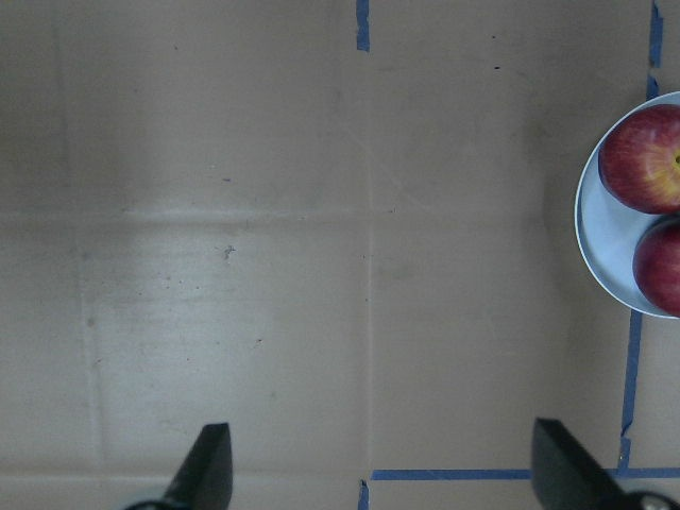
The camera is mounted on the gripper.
Q1. How far is the plate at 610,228 from the end of the gripper fingers?
Options: 334 mm | 497 mm
A1. 334 mm

Q2. How far away from the viewer does the apple at 639,156 sit?
Options: 341 mm | 538 mm
A2. 341 mm

Q3. To line the hand up with the apple at 639,156, how far left or right, and how far up or down?
Options: left: 192 mm, up: 108 mm | left: 192 mm, down: 108 mm | right: 192 mm, up: 108 mm | right: 192 mm, down: 108 mm
A3. right: 192 mm, up: 108 mm

